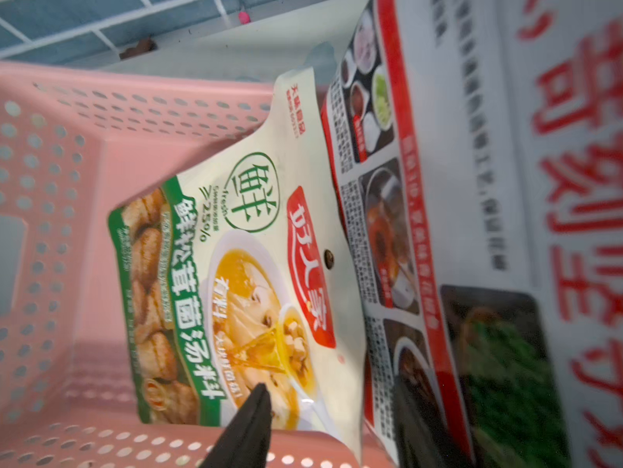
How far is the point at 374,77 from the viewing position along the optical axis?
7.9 centimetres

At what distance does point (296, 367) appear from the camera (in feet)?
0.476

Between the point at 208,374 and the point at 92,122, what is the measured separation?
221mm

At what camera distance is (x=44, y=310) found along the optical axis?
0.734 feet

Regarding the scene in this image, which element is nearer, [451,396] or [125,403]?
[451,396]

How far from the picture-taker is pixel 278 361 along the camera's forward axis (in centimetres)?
15.0

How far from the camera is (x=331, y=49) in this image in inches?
10.09

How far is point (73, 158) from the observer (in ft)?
0.783

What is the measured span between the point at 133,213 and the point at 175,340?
103 millimetres

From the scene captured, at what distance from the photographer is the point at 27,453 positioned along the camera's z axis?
0.631 feet

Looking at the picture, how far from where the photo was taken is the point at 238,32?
27.3 cm

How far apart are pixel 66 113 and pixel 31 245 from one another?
0.329 ft

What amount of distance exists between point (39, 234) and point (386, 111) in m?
0.276

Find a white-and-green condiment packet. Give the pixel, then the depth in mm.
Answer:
(232, 263), 166 mm

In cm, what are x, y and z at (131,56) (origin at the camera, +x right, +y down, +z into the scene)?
(-18.5, -17.1, 28.9)

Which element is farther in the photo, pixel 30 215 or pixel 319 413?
pixel 30 215

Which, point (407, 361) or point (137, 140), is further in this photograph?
point (137, 140)

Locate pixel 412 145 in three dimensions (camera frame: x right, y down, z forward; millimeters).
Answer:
(26, -21, 65)
